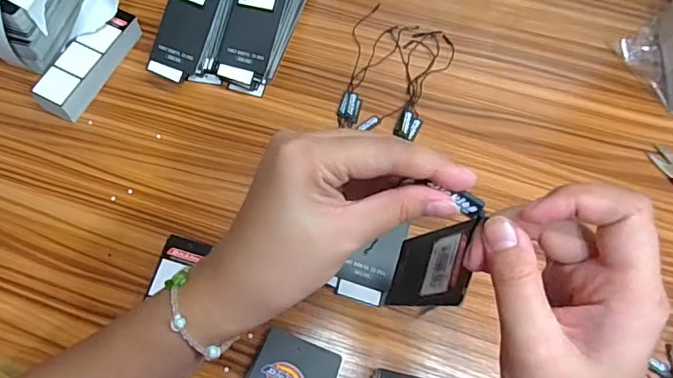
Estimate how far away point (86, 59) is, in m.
0.474
